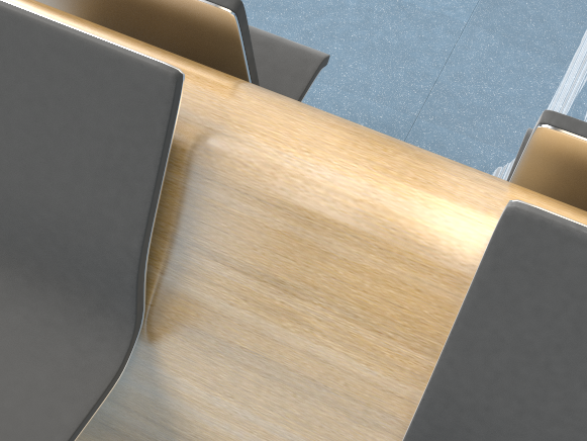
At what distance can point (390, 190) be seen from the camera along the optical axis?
4.28ft

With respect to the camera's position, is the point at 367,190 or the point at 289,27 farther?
the point at 289,27

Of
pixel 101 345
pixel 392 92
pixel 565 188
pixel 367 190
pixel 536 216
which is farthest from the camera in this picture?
pixel 392 92

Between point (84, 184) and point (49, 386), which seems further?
point (49, 386)

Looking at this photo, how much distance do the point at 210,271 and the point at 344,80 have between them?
130 cm

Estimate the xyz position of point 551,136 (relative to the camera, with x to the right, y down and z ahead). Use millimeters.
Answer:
(362, -119, 1287)

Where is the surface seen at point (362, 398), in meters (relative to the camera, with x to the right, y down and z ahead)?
(0.11, 0.28, 1.44)

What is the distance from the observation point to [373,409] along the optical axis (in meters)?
1.44

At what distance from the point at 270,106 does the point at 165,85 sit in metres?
0.19

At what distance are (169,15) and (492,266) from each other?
67 cm

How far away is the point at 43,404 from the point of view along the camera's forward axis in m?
1.45

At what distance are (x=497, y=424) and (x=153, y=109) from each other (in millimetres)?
659

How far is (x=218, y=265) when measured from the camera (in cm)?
143

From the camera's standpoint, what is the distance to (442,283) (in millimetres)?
1304

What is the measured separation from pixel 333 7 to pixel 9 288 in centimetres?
163

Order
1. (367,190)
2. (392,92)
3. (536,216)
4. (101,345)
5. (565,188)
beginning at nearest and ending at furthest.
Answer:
1. (536,216)
2. (367,190)
3. (565,188)
4. (101,345)
5. (392,92)

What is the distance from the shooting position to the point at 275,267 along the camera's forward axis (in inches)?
54.9

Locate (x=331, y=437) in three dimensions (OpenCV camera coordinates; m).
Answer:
(0.06, 0.36, 1.50)

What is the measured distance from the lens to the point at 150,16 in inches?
58.9

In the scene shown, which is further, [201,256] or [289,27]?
[289,27]

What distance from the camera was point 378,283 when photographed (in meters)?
1.34

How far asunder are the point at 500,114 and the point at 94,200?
154 cm

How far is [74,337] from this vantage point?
1.53 meters
